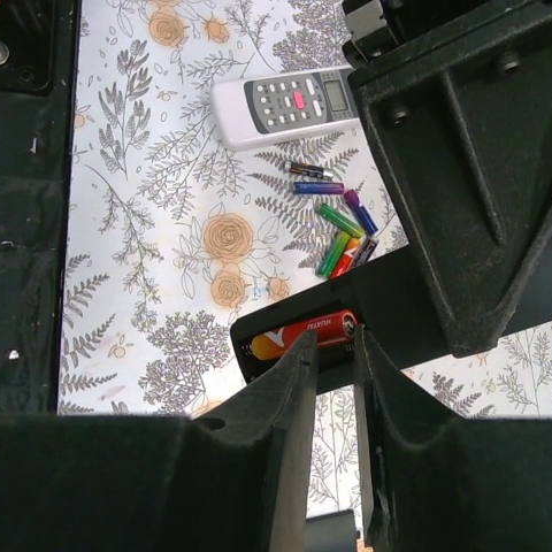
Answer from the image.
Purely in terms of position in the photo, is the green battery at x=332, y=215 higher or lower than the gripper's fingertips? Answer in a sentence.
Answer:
The green battery at x=332, y=215 is higher in the photo.
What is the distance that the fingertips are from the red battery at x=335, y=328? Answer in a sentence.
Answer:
That's about 0.6 cm.
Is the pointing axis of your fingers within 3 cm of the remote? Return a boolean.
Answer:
False
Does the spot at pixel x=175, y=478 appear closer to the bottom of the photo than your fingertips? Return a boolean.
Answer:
True.
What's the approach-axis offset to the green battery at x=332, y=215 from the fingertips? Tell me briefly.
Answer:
20.6 cm or so.
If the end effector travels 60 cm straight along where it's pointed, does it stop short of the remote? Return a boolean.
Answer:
False
